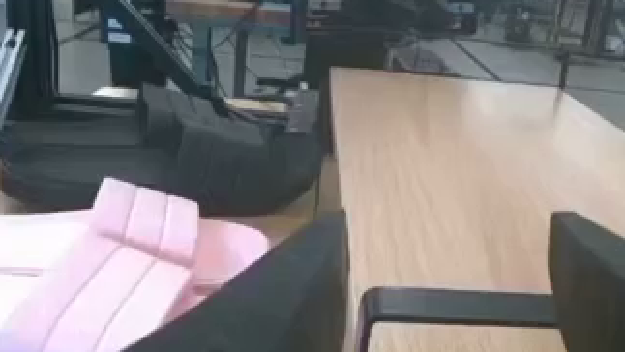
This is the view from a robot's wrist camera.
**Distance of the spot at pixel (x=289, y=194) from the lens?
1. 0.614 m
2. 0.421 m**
1

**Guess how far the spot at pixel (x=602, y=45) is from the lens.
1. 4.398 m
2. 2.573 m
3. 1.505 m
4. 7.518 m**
1

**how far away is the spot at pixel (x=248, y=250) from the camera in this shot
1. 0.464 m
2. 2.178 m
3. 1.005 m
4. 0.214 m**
1

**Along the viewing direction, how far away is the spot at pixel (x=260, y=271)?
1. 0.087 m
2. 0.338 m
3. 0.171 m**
1

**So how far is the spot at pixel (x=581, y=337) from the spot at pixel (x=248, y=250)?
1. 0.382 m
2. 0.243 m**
1

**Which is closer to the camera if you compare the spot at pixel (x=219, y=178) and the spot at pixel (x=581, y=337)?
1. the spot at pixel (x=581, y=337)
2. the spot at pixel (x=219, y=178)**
1

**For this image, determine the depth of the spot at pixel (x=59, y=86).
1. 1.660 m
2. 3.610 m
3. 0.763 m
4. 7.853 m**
3

